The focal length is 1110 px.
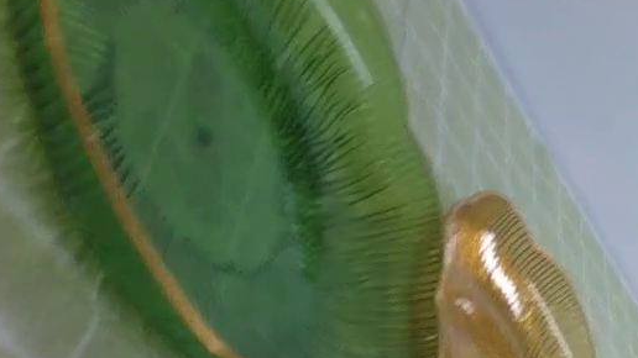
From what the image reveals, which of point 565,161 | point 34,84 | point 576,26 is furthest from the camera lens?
point 565,161

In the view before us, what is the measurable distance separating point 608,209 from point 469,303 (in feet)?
1.342

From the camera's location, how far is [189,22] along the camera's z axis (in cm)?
44.9

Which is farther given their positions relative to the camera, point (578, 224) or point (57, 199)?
point (578, 224)

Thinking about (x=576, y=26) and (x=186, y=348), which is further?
(x=576, y=26)

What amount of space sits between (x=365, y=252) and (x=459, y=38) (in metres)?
0.335

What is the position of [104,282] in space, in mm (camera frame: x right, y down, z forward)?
(-65, 32, 353)

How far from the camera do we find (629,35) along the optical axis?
2.752 feet

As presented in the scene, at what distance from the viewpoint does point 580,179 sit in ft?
3.055

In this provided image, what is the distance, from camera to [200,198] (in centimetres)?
41.6

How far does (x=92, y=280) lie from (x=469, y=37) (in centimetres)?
50.8

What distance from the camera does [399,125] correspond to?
51.9 cm

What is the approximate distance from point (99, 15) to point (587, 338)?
0.392 meters

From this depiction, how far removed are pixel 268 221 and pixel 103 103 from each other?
0.314 feet

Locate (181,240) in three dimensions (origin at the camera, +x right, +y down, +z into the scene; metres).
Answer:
(-0.047, 0.021, 0.396)

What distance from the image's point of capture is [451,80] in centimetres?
73.5

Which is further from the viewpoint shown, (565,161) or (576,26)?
(565,161)

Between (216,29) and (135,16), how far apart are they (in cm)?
5.2

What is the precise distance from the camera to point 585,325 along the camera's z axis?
0.665m

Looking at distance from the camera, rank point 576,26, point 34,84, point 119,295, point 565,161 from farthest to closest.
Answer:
point 565,161 > point 576,26 > point 119,295 > point 34,84

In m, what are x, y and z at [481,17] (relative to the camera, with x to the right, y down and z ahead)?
(0.124, -0.124, 0.850)

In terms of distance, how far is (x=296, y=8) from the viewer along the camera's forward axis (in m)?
0.493

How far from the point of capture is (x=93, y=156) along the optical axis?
1.005 feet
